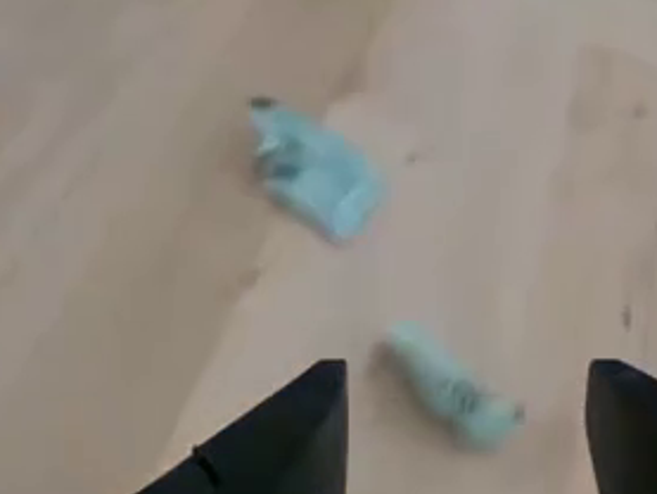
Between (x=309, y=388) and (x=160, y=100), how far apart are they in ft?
0.70

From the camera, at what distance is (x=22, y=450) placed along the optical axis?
21.4cm

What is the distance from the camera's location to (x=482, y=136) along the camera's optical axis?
1.020ft

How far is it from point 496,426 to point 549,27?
0.20 meters

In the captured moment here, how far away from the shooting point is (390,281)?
0.27m

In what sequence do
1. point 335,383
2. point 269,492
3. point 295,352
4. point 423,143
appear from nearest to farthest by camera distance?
point 269,492, point 335,383, point 295,352, point 423,143

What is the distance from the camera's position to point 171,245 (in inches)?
10.09

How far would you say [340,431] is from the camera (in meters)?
0.09

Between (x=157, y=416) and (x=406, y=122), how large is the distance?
151 millimetres

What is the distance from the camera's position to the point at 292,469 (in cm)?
7.2

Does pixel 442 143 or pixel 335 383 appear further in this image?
pixel 442 143

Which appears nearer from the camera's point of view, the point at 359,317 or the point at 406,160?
the point at 359,317

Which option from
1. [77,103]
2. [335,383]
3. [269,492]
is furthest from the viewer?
[77,103]

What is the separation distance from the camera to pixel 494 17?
354mm

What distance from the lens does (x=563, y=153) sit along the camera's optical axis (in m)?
0.32

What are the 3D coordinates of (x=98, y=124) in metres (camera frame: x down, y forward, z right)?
(-0.043, 0.276, -0.080)

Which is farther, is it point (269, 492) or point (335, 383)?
point (335, 383)

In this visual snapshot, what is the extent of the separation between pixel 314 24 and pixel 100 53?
0.09 m

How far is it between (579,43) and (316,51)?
0.13 meters

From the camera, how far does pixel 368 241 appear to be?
0.27 metres

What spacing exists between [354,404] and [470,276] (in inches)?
2.64

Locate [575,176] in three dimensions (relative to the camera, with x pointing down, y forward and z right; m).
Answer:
(-0.029, 0.309, 0.102)

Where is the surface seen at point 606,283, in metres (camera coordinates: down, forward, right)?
(0.014, 0.284, 0.106)
